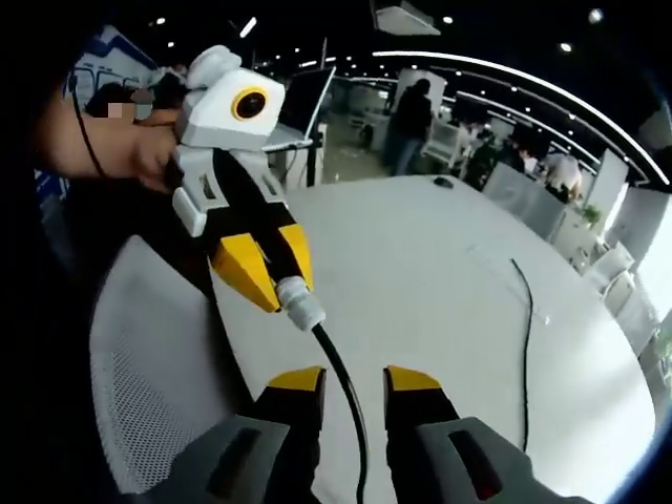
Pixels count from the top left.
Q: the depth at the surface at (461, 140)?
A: around 233.9 centimeters
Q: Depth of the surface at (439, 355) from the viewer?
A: around 30.6 centimeters
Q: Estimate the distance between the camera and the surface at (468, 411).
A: around 23.4 centimeters
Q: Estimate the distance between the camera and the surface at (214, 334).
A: around 29.2 centimeters
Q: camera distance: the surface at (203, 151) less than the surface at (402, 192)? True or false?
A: true
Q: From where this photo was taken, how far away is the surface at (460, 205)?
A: around 77.9 centimeters
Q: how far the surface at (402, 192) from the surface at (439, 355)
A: around 59.9 centimeters
